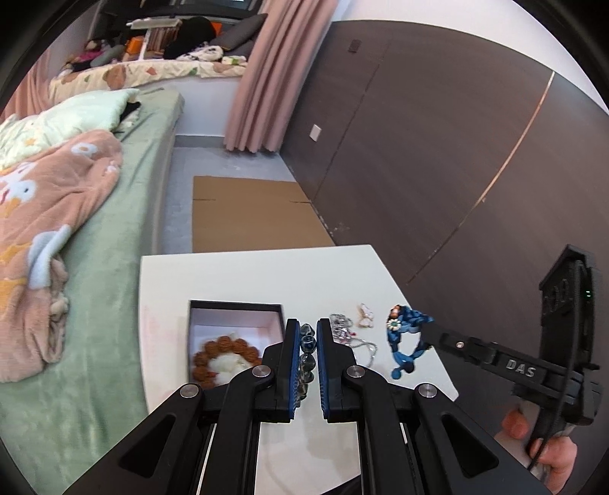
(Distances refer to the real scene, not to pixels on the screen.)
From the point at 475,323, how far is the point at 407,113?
804 millimetres

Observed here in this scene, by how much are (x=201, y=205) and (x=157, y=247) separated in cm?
58.0

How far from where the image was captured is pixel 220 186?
1225mm

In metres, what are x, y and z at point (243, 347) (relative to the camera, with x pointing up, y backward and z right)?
(-0.097, -0.256, -0.073)

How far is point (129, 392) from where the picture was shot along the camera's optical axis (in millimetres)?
180

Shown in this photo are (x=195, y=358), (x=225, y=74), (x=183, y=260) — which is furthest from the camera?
(x=225, y=74)

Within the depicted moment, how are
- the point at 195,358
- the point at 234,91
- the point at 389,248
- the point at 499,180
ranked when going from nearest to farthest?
the point at 195,358 → the point at 499,180 → the point at 389,248 → the point at 234,91

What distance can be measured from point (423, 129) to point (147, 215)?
2.949 feet

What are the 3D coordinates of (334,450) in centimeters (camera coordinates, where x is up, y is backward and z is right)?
(-22.2, -21.5, 3.4)

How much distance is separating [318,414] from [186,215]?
1.039 metres

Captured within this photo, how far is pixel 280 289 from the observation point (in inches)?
13.86

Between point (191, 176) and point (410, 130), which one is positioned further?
point (191, 176)

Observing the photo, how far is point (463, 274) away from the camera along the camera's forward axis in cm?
62.0

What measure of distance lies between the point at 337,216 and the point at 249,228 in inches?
17.49

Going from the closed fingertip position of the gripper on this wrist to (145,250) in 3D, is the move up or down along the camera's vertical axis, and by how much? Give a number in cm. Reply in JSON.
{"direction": "up", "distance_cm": 6.1}

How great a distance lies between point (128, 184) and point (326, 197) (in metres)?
1.013

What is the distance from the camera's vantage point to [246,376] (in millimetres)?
73

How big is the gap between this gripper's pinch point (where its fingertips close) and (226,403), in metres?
0.076

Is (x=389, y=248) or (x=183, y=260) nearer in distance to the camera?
(x=183, y=260)

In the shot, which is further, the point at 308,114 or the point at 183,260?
the point at 308,114

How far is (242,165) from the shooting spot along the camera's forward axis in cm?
146.7

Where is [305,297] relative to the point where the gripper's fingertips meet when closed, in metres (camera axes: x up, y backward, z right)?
(-0.016, -0.228, -0.001)

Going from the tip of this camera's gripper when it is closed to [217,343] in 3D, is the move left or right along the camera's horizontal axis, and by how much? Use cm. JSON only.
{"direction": "left", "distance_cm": 10.3}

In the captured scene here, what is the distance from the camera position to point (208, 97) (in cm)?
118.8

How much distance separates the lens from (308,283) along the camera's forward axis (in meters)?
0.380

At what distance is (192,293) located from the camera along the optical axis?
0.293 metres

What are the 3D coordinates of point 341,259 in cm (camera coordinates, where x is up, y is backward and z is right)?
(1.1, -44.5, 6.7)
